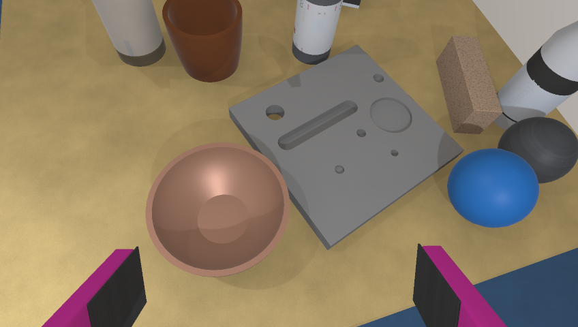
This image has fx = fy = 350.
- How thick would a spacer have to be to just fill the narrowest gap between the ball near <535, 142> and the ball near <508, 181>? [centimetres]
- 0.6 centimeters
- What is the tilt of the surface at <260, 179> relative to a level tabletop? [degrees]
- 52 degrees
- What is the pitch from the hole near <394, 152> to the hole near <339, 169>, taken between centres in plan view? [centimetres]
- 5.7 centimeters
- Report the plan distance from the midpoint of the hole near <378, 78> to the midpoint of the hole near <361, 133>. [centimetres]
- 7.3 centimeters
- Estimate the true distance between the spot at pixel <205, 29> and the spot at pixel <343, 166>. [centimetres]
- 21.1 centimeters
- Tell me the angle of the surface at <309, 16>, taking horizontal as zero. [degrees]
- 90 degrees
